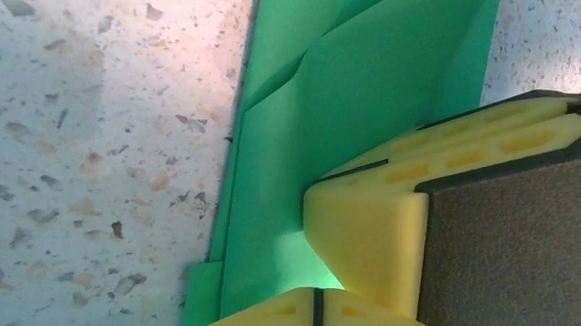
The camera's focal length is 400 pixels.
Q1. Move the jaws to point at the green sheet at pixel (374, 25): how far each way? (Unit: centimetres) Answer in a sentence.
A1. The alignment correction needed for the green sheet at pixel (374, 25) in the gripper frame is 1.4 cm right and 5.7 cm up.

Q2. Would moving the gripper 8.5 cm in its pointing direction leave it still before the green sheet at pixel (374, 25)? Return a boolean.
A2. false

